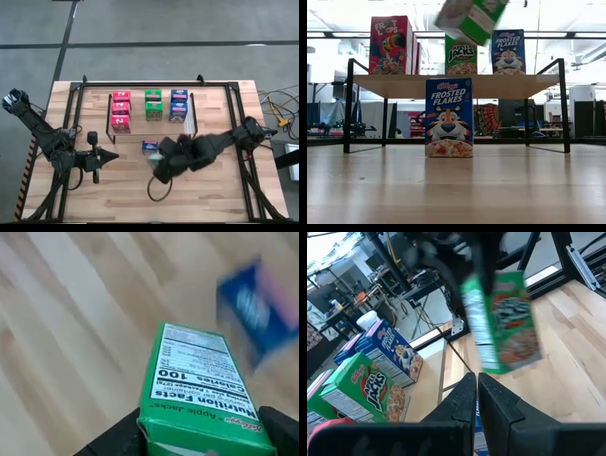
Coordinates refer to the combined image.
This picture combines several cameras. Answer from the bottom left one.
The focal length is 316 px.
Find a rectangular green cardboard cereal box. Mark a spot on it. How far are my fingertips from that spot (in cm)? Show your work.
Where the fingertips would meet: pixel (211, 426), depth ~ 10.9 cm
Rectangular green cardboard cereal box: pixel (203, 407), depth ~ 9.8 cm
Ahead = object depth - fingertip depth = 9.8 - 10.9 = -1.1 cm
Right of the fingertips ~ -0.4 cm
Down from the fingertips ~ -0.8 cm
Total distance = sqrt(ahead**2 + right**2 + down**2) = sqrt((-1.1)**2 + (-0.4)**2 + (-0.8)**2) = 1.4 cm
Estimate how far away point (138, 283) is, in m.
0.398
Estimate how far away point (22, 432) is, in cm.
38.7
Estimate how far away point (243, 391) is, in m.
0.118
